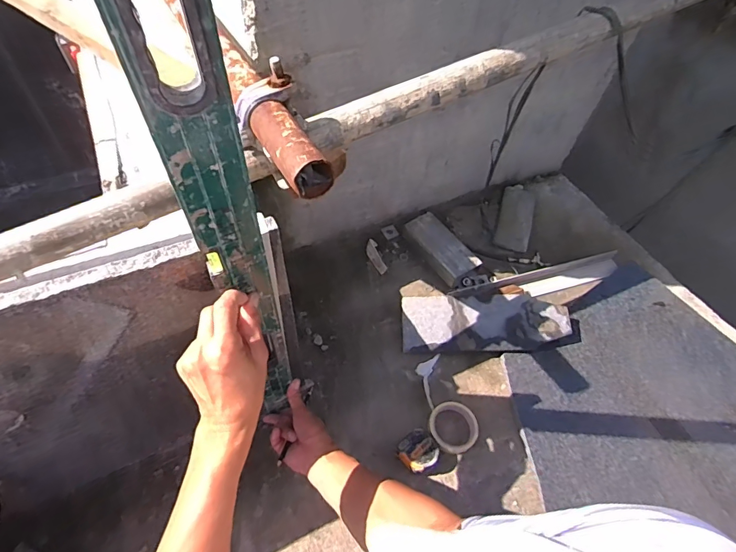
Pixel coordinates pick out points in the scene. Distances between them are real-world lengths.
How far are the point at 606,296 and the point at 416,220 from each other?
0.514m

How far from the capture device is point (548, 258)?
1114mm

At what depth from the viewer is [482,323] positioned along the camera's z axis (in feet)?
3.056

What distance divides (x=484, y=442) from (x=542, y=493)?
13.1 cm

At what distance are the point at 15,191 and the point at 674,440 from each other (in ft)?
7.923

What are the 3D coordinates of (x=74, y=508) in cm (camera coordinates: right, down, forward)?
(-50.7, 40.1, 71.5)

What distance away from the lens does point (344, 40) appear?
67.3 centimetres

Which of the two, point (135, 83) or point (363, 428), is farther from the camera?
point (363, 428)

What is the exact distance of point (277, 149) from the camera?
1.434ft

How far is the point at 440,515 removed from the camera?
0.477 meters

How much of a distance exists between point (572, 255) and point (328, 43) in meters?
0.837

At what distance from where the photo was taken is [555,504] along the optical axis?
75.7 centimetres

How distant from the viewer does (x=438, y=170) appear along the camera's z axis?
1068 mm

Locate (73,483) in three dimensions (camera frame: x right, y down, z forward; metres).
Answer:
(-0.501, 0.353, 0.705)

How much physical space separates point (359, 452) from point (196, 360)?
0.499 metres

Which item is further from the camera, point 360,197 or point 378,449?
point 360,197

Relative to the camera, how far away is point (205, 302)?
484 mm

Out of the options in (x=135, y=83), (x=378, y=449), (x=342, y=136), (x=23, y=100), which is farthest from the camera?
(x=23, y=100)

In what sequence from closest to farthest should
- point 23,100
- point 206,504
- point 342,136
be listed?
point 206,504 → point 342,136 → point 23,100

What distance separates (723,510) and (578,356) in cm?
36.0

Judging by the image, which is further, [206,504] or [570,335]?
[570,335]

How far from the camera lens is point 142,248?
57.4cm

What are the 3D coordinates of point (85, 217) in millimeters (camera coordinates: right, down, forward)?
(-327, -67, 479)
